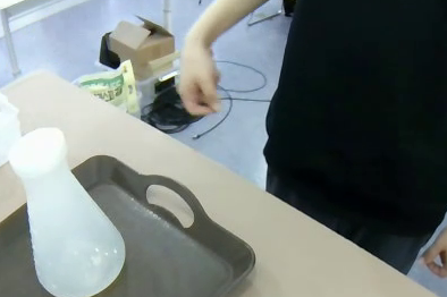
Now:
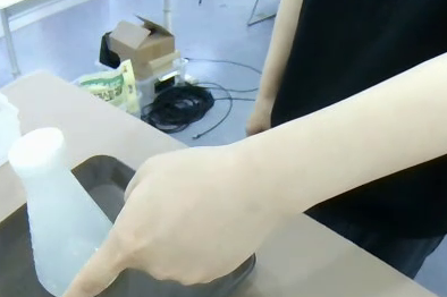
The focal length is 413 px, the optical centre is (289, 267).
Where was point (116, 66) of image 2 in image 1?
[116, 66]
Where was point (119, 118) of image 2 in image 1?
[120, 118]
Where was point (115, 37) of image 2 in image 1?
[115, 38]
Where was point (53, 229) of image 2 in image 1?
[54, 229]
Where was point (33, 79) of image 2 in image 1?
[33, 80]
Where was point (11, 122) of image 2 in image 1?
[12, 123]
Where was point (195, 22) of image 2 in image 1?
[195, 22]
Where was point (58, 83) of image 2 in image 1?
[58, 83]
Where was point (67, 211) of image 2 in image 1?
[67, 211]
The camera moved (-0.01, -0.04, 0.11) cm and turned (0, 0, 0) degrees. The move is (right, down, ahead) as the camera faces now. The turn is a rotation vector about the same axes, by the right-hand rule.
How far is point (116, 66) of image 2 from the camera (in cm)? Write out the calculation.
In image 1: (116, 66)
Lens distortion: too large to triangulate
Depth ~ 197.7 cm
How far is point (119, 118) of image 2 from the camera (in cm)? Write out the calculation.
In image 1: (120, 118)
Lens distortion: too large to triangulate
Depth ~ 59.5 cm
